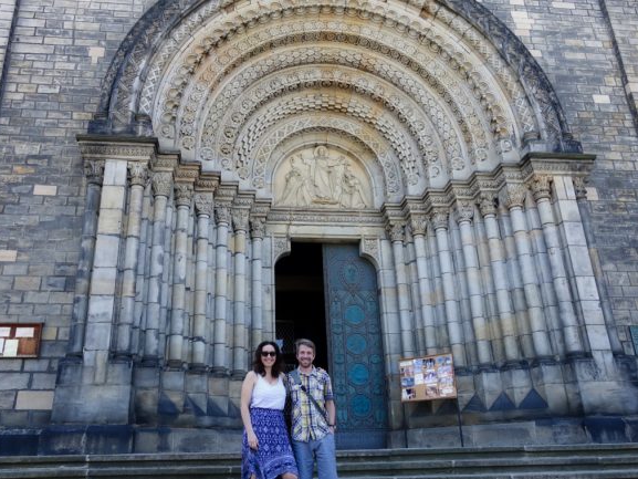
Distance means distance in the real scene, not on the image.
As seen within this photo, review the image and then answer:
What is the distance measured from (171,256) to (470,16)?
6.93 m

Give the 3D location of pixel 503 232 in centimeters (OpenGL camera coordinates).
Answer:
(319, 11, -1010)

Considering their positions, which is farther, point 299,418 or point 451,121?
point 451,121

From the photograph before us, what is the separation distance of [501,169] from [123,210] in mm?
6295

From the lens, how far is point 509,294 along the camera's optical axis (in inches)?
382

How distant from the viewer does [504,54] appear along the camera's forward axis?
10.5m

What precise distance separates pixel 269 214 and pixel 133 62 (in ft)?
11.9

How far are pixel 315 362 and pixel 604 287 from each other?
7.77 metres

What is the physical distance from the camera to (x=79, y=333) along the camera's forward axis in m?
7.52

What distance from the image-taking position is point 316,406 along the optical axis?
427 cm

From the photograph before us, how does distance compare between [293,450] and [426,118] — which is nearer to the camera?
[293,450]

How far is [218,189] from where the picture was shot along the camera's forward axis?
33.0ft

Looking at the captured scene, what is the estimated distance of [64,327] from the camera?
8.14 metres

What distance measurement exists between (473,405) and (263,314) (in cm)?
384

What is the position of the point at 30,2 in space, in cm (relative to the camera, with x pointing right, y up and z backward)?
(-517, 424, -1021)

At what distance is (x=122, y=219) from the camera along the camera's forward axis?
8.18 metres

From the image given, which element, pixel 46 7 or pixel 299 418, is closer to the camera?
pixel 299 418

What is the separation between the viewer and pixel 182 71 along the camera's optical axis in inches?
381

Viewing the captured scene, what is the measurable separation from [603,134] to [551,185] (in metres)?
2.13

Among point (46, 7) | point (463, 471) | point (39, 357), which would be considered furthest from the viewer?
point (46, 7)

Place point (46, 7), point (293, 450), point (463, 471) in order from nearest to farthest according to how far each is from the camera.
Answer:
point (293, 450) → point (463, 471) → point (46, 7)

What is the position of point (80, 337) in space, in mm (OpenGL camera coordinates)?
(-3133, -1291, -7497)

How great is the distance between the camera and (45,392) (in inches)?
306
